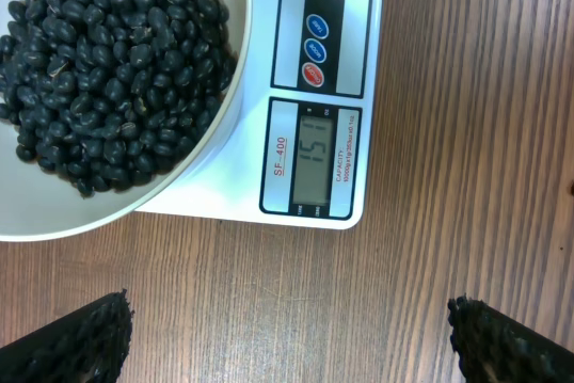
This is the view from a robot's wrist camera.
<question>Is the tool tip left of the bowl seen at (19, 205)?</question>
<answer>No</answer>
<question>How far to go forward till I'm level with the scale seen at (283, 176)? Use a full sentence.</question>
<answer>The along-axis distance from the fingertips to the scale seen at (283, 176) works out to 11.5 centimeters.</answer>
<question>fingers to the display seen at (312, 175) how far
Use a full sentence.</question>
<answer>The display seen at (312, 175) lies roughly 11.7 centimeters from the fingertips.</answer>
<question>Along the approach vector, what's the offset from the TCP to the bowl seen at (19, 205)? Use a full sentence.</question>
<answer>Ignoring sideways offset, the bowl seen at (19, 205) is ahead of the fingertips along the gripper's pointing direction by 6.2 centimeters.</answer>
